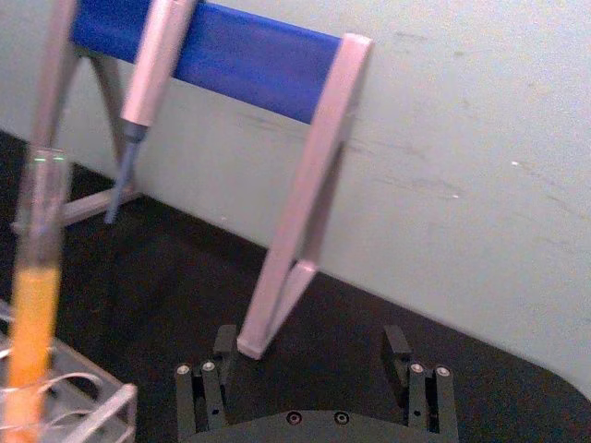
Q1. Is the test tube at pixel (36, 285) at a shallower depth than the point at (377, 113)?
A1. Yes.

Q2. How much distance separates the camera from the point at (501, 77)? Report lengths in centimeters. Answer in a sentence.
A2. From the lens, the point at (501, 77) is about 33.7 cm away.

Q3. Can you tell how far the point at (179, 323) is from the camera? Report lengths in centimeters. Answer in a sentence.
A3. From the viewpoint of this photo, the point at (179, 323) is 34.0 cm away.

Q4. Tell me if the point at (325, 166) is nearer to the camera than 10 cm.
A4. No.

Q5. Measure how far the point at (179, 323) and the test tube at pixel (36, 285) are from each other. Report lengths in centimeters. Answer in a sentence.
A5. The estimated distance from the test tube at pixel (36, 285) to the point at (179, 323) is 16.5 cm.

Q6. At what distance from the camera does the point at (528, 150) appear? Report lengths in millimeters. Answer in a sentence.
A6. From where the picture was taken, the point at (528, 150) is about 352 mm away.

